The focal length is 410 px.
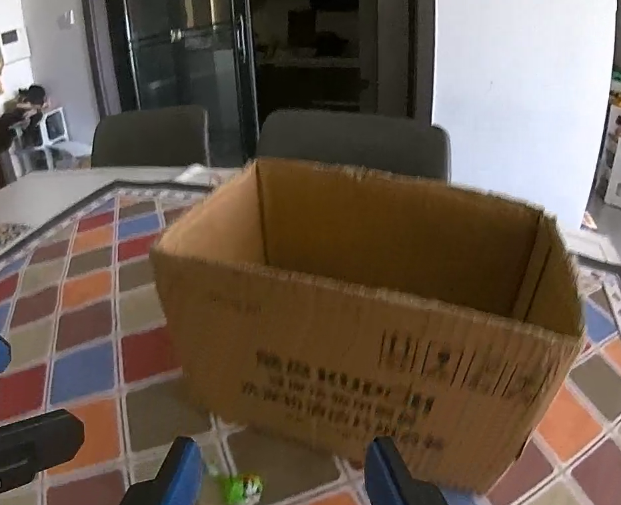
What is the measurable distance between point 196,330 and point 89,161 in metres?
1.936

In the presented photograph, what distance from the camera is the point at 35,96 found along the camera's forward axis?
174.5 cm

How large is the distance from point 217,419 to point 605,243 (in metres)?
0.646

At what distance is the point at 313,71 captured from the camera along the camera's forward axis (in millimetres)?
3251

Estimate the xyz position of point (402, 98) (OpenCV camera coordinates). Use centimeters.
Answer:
(34.4, -58.8, 145.0)

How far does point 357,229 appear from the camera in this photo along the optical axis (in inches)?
12.69

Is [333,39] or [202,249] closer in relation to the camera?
[202,249]

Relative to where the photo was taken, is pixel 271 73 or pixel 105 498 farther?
pixel 271 73

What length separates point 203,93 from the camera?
1.709 meters

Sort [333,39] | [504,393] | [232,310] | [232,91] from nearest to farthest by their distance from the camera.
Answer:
[504,393]
[232,310]
[232,91]
[333,39]

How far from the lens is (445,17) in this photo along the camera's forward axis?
1111 millimetres

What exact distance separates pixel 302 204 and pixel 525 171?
1.210m

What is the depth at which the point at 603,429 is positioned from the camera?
0.853ft

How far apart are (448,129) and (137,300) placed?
1.189 metres

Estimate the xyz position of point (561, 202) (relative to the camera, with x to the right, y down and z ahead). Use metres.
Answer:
(0.873, -0.216, 1.247)

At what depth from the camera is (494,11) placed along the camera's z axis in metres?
1.040

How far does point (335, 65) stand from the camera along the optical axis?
3.168 meters
